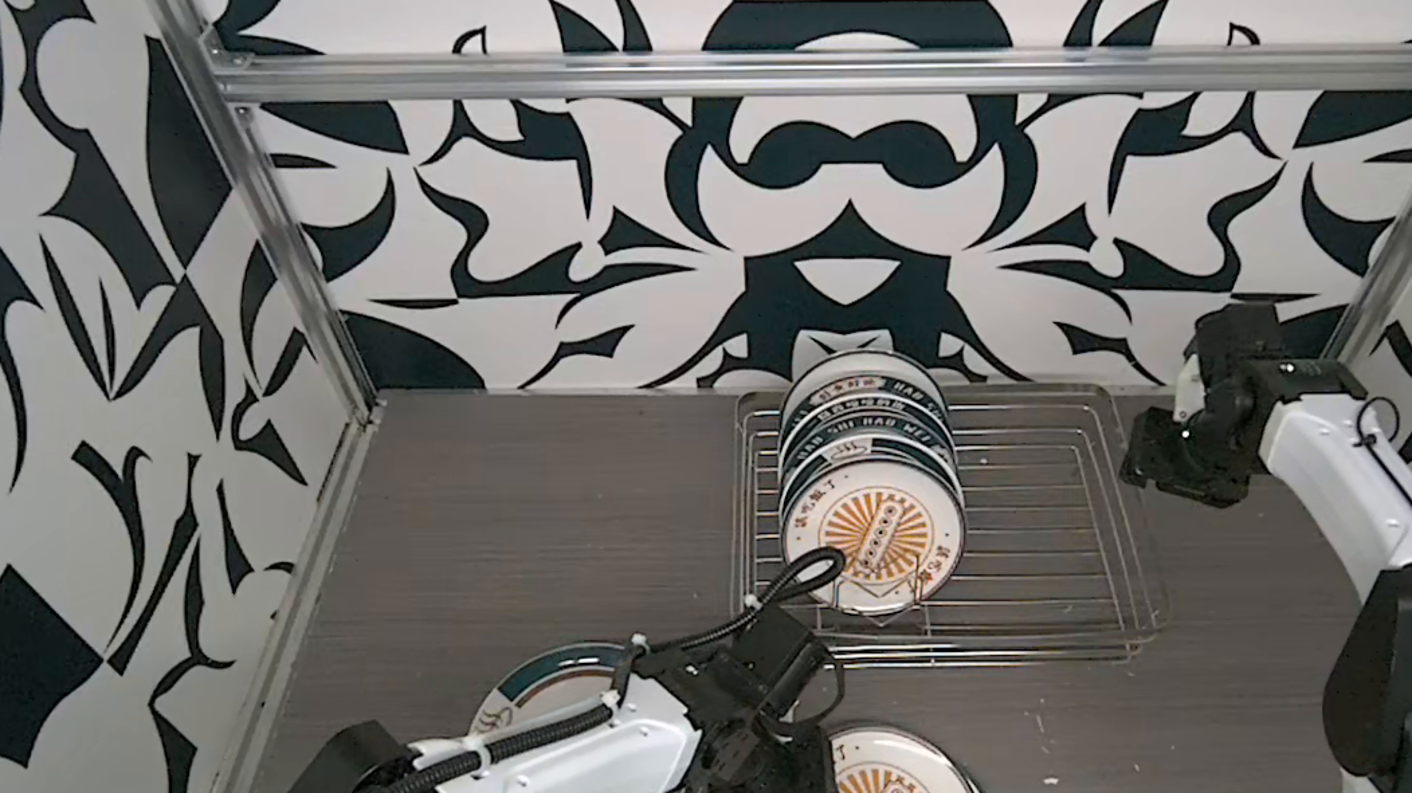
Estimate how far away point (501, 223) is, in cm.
109.0
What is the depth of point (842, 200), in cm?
107.0
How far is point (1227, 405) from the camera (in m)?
0.733
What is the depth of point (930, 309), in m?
1.182
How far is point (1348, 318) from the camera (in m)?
1.184
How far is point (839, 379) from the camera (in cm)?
100.6
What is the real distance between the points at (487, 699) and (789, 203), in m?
0.585
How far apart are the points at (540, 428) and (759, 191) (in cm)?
40.7
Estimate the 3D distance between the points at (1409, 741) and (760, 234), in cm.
78.7
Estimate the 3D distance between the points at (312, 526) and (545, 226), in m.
0.445
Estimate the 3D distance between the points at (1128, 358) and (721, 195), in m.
0.537
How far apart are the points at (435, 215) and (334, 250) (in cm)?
12.8
